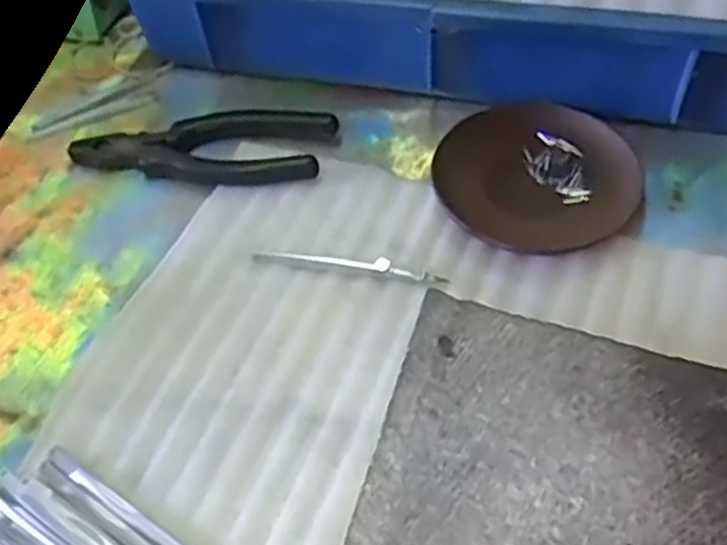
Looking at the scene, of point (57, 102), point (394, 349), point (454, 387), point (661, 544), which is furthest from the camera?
point (57, 102)

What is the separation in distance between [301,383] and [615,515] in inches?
6.50

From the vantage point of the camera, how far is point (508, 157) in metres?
0.466

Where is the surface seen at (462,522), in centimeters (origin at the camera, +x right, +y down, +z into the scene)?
(3.6, 9.2, 28.5)

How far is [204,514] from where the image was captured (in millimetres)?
348

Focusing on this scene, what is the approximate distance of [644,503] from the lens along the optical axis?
0.286 metres

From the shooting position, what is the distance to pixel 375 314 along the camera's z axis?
406mm

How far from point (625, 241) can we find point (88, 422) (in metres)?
0.296

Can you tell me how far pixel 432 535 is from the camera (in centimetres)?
28.2

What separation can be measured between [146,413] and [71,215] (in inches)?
6.03

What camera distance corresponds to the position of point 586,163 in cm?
46.0

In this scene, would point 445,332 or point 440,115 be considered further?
point 440,115

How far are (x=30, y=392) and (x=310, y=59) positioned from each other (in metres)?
0.264

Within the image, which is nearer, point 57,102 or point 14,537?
point 14,537

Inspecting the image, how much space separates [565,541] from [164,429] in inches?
7.77

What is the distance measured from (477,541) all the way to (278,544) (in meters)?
0.100

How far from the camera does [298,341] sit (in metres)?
0.403

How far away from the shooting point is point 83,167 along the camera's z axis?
19.20 inches

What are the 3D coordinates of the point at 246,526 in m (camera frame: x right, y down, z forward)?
(-0.052, 0.113, 0.344)

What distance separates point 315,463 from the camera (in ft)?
1.178

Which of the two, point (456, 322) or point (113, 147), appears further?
point (113, 147)

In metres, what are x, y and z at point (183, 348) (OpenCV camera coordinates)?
(-0.094, 0.040, 0.404)

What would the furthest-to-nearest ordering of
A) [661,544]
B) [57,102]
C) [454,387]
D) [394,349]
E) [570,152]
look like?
[57,102]
[570,152]
[394,349]
[454,387]
[661,544]
